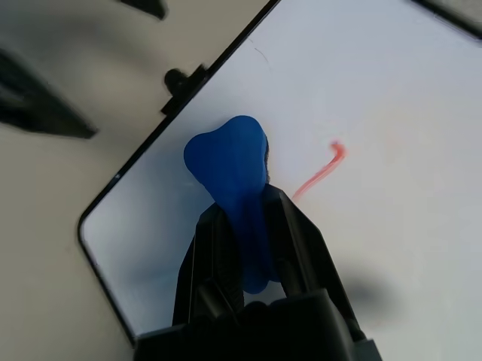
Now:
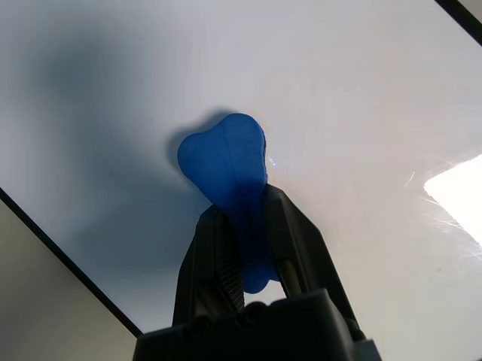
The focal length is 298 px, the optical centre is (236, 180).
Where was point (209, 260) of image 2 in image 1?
on the gripper
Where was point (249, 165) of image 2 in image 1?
moved
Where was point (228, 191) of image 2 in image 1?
moved
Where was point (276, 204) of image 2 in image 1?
on the gripper
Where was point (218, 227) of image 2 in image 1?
on the gripper
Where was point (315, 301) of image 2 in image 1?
on the gripper
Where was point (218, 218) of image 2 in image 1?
on the gripper
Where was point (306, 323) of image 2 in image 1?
on the gripper
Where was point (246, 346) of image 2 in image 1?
on the gripper
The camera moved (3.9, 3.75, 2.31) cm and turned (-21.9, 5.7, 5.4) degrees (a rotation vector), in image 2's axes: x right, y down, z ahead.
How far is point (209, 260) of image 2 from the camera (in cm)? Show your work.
Match in image 1: it moves with the camera, so can't triangulate
Depth: about 9.1 cm
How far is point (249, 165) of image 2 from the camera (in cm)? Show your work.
Match in image 1: it moved, so can't triangulate
Depth: about 11.9 cm
